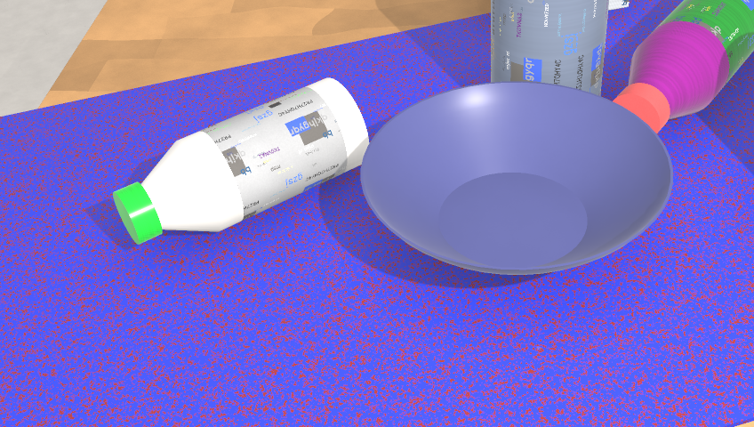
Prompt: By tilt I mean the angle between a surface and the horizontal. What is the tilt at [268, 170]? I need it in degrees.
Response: 69

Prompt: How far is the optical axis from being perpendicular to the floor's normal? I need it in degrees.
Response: 40

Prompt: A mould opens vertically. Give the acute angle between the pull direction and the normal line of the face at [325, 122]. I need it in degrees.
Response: 45

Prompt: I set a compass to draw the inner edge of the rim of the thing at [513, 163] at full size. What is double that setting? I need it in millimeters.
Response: 150

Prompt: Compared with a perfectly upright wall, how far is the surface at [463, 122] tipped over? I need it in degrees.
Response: 46

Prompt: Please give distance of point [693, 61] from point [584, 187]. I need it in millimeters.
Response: 100

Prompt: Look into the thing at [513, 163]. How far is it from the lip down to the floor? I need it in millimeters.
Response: 35

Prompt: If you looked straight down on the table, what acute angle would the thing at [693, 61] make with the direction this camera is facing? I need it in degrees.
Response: 42

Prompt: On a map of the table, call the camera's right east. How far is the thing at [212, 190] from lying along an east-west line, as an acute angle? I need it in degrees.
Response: 34

